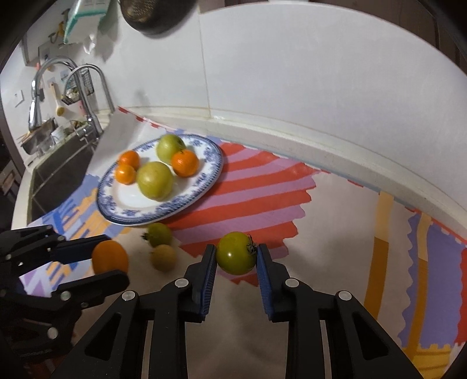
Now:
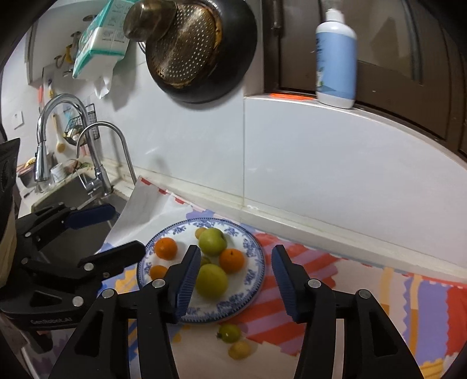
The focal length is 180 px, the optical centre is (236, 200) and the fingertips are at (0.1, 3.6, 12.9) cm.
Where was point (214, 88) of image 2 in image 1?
[175, 13]
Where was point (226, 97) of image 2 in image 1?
[185, 18]
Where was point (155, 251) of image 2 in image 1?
[118, 163]
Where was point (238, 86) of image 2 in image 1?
[194, 5]
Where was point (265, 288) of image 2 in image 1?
[216, 193]
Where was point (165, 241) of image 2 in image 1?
[128, 153]
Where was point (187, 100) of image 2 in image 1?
[154, 31]
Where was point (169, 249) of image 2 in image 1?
[130, 160]
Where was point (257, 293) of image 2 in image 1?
[202, 194]
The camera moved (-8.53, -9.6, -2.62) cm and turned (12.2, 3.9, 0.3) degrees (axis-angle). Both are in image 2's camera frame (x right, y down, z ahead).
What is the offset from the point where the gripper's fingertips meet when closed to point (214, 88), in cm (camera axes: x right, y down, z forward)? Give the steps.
Match in image 1: (175, 13)
Lens distortion: too large to triangulate
Depth ≈ 23.1 cm
Right of the camera ≈ -3.2 cm
Down from the camera ≈ -16.8 cm
From the fingertips = (right, down, depth) − fingertips = (-3.2, -16.8, 23.1) − (0.1, 3.6, 12.9) = (-3.3, -20.4, 10.2) cm
Would the fingertips close on that exact spot? no
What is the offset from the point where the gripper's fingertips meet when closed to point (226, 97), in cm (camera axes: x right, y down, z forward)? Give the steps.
Match in image 1: (185, 18)
Lens distortion: too large to triangulate
Depth ≈ 25.1 cm
Right of the camera ≈ -1.5 cm
Down from the camera ≈ -16.3 cm
From the fingertips = (right, down, depth) − fingertips = (-1.5, -16.3, 25.1) − (0.1, 3.6, 12.9) = (-1.6, -19.9, 12.2) cm
Would the fingertips close on that exact spot? no
